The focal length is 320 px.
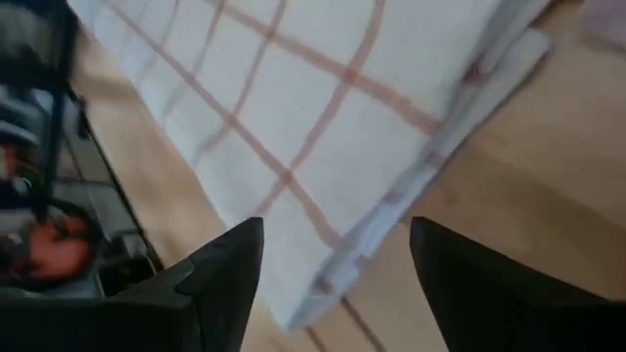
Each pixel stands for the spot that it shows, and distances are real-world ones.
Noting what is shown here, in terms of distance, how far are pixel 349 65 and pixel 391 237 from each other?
0.276ft

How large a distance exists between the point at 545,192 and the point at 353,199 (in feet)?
0.235

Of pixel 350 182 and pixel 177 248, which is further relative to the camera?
pixel 177 248

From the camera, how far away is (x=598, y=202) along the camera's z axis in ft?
0.322

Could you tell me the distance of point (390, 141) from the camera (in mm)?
136

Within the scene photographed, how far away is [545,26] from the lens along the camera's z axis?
0.107m

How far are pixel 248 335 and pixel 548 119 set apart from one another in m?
0.207

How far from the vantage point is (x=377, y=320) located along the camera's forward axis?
15.0 centimetres

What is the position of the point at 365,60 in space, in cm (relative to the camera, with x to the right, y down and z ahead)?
(2.5, -5.4, 14.8)

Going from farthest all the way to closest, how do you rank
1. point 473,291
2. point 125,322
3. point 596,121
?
point 596,121 → point 473,291 → point 125,322

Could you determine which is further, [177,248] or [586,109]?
[177,248]

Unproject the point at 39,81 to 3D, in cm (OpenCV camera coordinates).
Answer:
(-43.1, -14.9, 49.8)

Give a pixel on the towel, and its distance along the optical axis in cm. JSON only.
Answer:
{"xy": [323, 88], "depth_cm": 16.4}

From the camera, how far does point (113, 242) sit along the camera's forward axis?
31.4 centimetres

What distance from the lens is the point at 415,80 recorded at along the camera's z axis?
0.130 meters

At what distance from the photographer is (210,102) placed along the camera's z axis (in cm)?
23.1

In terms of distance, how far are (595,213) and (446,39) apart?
7.8 cm

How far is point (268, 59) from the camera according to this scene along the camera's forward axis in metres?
0.193
